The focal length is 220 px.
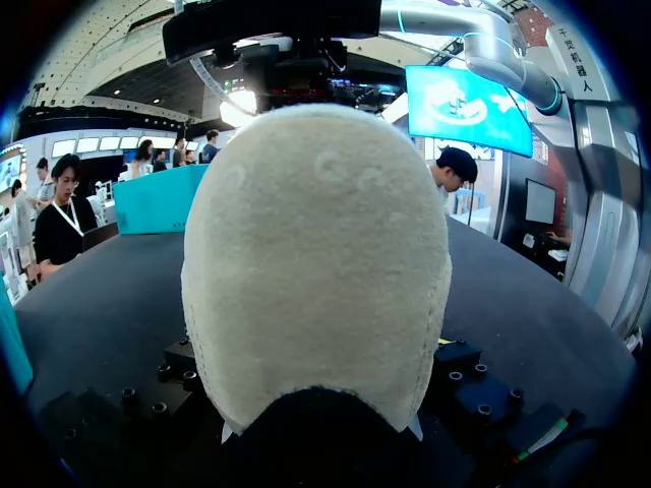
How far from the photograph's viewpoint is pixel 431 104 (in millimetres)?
1215

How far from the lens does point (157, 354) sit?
0.108 metres

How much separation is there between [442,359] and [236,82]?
21.141ft

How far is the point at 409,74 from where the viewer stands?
1.193m

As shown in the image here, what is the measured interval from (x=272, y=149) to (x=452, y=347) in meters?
0.094

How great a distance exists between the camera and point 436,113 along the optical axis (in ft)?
4.014

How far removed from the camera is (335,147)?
42 millimetres

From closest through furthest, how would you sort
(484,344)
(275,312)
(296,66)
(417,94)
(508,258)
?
(275,312), (484,344), (508,258), (417,94), (296,66)

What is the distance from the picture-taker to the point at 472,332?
0.136 metres

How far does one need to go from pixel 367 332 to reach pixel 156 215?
512mm

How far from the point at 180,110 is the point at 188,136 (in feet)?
3.391

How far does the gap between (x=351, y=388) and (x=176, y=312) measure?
183 millimetres

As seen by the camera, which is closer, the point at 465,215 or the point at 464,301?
the point at 464,301

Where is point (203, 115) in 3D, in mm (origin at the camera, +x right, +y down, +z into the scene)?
(-3508, -3915, 4688)

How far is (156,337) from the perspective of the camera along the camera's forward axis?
0.404 feet

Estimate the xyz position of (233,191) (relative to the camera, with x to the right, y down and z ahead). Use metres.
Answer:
(-0.019, -0.012, 0.042)

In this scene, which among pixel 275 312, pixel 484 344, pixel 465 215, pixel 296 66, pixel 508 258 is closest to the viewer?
pixel 275 312

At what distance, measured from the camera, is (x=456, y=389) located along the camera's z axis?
0.049 m

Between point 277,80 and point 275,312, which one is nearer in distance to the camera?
point 275,312

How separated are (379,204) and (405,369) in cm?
4.1

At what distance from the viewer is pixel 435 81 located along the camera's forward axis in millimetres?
1108

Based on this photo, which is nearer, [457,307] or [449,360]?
[449,360]

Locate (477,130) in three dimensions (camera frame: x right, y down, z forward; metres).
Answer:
(1.130, -0.871, 1.101)
